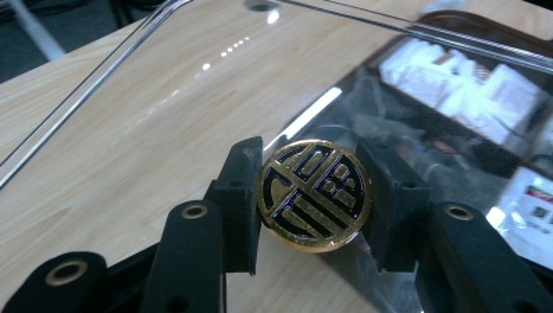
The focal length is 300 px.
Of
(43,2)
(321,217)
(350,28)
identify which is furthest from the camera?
(43,2)

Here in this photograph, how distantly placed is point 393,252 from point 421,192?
0.018 meters

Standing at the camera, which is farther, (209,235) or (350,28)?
(350,28)

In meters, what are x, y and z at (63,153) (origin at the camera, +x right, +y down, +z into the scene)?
(-0.190, -0.002, 0.270)

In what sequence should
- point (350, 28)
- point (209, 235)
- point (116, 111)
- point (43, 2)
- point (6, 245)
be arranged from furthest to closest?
point (43, 2) → point (350, 28) → point (116, 111) → point (6, 245) → point (209, 235)

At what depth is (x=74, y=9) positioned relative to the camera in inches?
58.92

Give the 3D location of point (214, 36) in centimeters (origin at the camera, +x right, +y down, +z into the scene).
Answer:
(-7.5, -14.5, 36.3)

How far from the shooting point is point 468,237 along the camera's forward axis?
0.062 meters

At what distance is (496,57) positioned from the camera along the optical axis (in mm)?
276

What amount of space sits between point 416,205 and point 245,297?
6.24 inches

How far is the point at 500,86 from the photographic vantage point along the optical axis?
0.855 ft

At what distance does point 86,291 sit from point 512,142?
0.285m

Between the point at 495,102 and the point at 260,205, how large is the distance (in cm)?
25.5

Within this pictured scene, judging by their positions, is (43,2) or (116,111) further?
(43,2)

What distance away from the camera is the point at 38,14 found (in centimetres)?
147.6

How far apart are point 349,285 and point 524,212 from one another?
0.385ft

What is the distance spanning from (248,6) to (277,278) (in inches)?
13.64

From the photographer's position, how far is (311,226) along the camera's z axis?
0.294ft

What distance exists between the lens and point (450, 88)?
253 millimetres

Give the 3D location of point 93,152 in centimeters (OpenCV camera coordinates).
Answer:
(-16.3, -0.4, 27.0)

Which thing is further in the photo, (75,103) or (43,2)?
(43,2)

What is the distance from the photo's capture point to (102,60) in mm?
343

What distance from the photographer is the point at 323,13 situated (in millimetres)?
386
